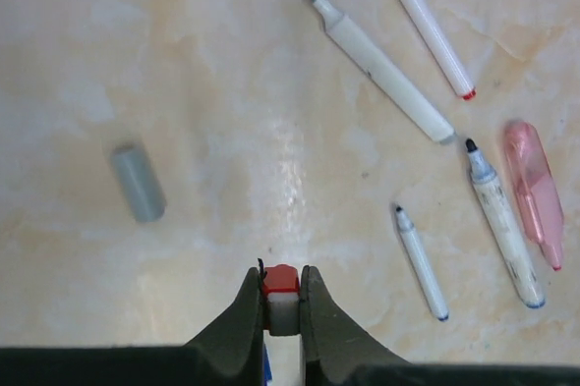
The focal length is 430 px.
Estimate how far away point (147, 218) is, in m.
0.177
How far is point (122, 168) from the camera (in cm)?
17.0
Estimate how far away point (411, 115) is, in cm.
22.2
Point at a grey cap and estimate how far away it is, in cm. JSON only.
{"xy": [136, 184], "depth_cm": 17.2}
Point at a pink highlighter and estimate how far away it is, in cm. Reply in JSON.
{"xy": [534, 193], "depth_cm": 26.2}
